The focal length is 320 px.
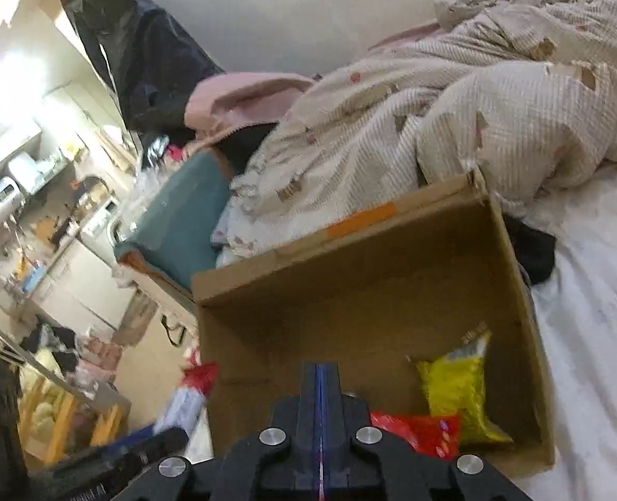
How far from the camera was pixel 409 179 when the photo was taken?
0.455m

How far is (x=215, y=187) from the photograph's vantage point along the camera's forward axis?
2.805ft

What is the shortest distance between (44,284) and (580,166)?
2853mm

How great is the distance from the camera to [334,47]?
1354 millimetres

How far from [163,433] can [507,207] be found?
41.0cm

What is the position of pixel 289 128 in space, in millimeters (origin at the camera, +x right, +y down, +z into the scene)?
(-44, -283, 708)

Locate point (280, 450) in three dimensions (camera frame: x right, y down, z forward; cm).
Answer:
(-0.7, 4.9, 6.9)

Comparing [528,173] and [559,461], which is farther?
[528,173]

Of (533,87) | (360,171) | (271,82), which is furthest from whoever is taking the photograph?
(271,82)

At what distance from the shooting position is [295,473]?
0.064 metres

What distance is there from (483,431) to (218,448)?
0.761 feet

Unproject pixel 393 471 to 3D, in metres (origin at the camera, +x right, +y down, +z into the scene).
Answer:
(0.019, 0.049, 0.058)

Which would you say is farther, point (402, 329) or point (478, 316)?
point (402, 329)

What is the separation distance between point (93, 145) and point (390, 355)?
3.342 m

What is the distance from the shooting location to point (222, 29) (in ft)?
4.340

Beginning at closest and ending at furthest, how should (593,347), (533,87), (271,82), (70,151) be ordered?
1. (593,347)
2. (533,87)
3. (271,82)
4. (70,151)

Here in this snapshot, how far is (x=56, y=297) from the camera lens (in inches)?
75.52

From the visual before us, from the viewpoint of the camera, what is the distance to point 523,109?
0.951 ft

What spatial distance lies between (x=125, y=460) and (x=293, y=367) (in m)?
0.228

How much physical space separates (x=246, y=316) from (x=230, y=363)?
6.1 centimetres

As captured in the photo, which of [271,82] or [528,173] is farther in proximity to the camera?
[271,82]

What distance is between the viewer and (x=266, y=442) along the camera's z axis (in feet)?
0.234

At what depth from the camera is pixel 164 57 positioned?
89.9 centimetres
